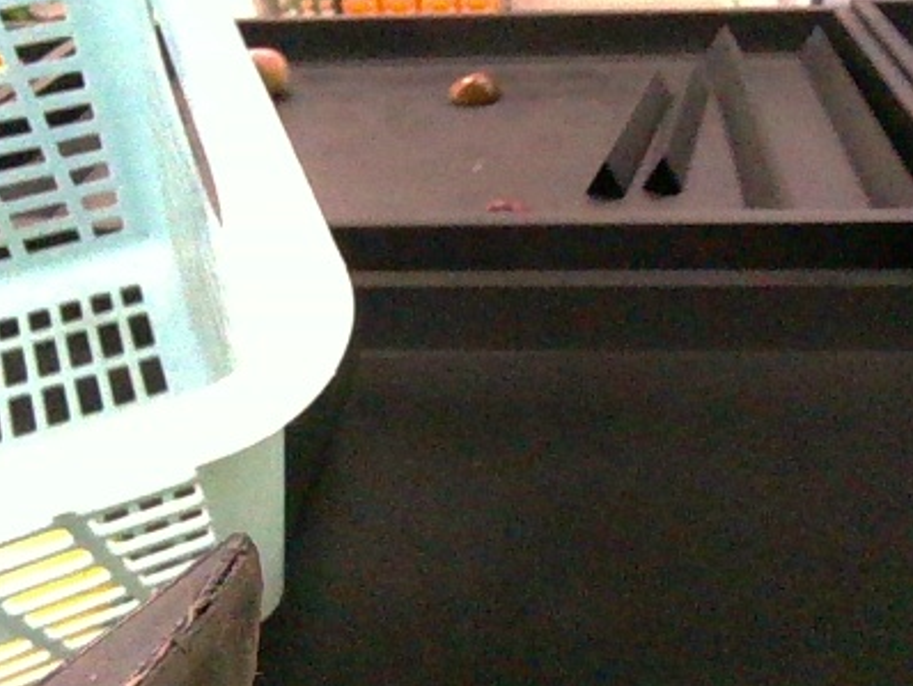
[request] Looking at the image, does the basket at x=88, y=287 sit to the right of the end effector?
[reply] No.
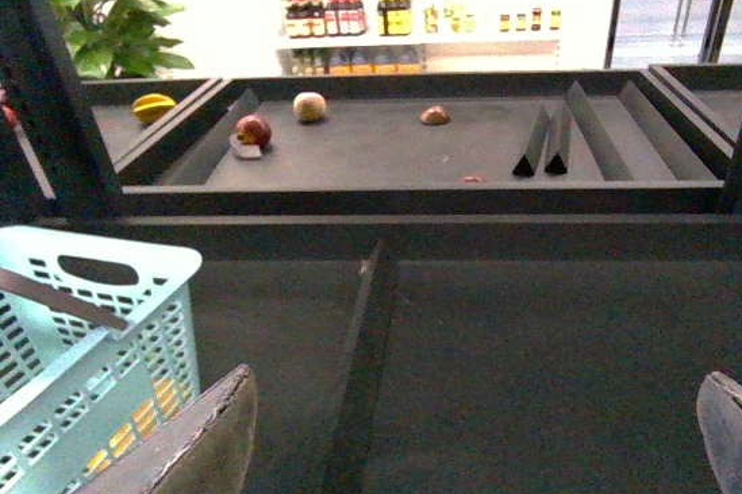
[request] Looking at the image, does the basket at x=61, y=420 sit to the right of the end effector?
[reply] No.
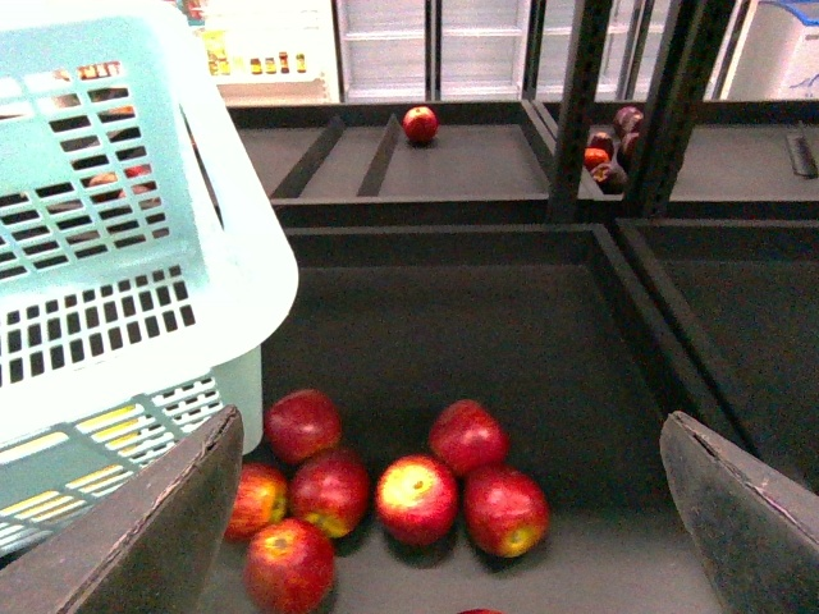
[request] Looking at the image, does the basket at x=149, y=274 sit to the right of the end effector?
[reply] No.
